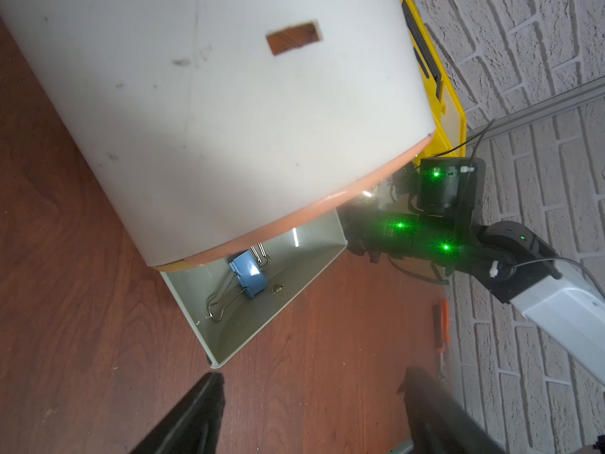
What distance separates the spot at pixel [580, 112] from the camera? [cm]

58.7

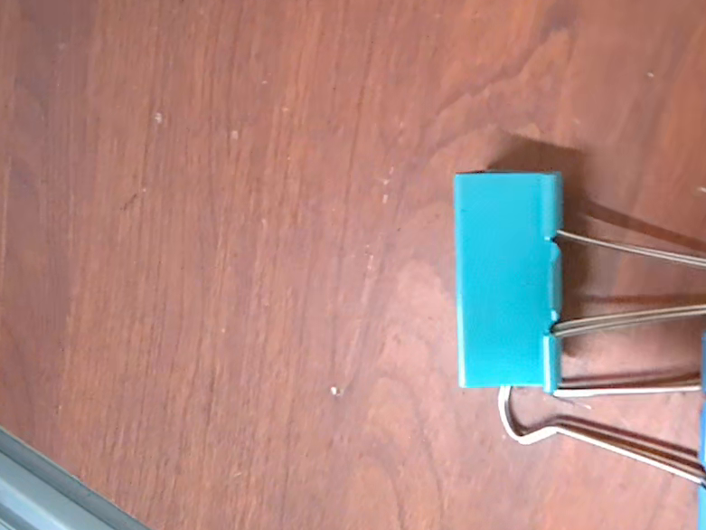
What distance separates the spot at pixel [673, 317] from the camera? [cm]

13.6

